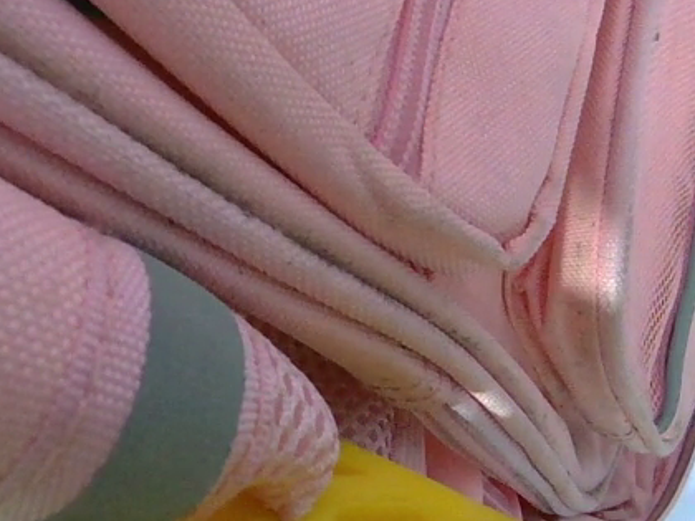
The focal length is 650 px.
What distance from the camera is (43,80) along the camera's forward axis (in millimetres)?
57

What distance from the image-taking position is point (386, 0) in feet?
0.31

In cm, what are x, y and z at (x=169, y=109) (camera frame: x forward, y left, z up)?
(6.6, 1.9, 1.6)

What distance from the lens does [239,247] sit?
7.5 cm

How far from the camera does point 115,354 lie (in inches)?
2.07

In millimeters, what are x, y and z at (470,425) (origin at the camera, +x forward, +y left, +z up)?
(116, -21, -28)

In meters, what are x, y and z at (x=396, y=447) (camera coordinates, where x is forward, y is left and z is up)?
(0.115, -0.008, -0.032)

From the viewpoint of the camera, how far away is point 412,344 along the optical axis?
0.10 m

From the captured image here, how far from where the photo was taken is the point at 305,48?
8.1 centimetres

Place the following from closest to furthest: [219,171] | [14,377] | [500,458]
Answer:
[14,377] → [219,171] → [500,458]

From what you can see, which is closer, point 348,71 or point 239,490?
point 239,490

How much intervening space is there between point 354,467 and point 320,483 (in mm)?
14

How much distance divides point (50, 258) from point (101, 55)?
0.02 m

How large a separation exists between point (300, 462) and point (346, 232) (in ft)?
0.10

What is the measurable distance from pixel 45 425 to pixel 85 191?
0.082 ft

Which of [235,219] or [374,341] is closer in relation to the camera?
[235,219]

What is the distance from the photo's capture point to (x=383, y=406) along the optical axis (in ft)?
0.36

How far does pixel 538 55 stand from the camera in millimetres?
118

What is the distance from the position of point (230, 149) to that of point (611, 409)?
0.11m

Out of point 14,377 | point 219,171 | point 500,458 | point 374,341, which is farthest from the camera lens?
point 500,458

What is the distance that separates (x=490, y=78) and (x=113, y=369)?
0.268ft

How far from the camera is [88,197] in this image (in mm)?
64

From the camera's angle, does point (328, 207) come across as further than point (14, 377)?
Yes
